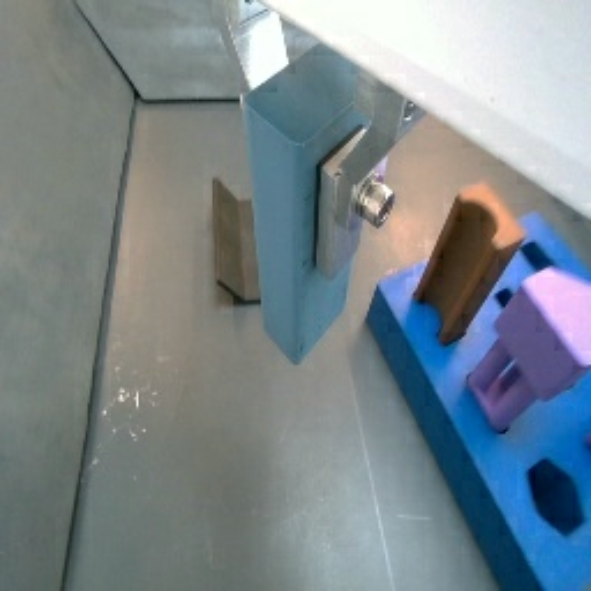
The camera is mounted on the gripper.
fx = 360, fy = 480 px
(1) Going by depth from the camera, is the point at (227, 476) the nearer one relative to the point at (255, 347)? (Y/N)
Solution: Y
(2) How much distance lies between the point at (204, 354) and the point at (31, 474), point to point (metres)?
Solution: About 0.156 m.
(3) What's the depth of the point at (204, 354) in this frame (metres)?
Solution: It's 0.366 m away.
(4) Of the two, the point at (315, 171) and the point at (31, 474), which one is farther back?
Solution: The point at (31, 474) lies farther out.
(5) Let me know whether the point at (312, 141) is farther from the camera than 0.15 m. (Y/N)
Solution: N
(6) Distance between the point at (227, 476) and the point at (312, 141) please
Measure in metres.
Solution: About 0.265 m, straight-line.
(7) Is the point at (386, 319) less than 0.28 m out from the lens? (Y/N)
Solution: N
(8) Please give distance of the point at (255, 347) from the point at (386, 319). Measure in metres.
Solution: That's roughly 0.135 m.
